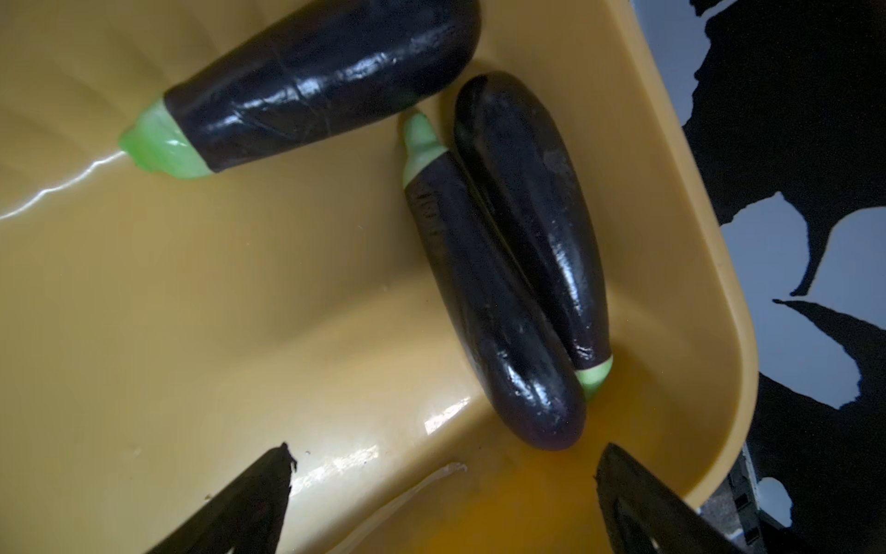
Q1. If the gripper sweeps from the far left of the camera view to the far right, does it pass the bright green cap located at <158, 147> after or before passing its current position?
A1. Before

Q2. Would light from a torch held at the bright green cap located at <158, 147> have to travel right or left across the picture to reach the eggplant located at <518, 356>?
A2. Right

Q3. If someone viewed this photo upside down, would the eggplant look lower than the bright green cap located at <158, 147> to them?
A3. No

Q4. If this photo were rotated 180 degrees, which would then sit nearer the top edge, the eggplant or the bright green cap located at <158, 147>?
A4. The eggplant

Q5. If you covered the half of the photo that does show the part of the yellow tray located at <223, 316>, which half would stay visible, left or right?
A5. Right

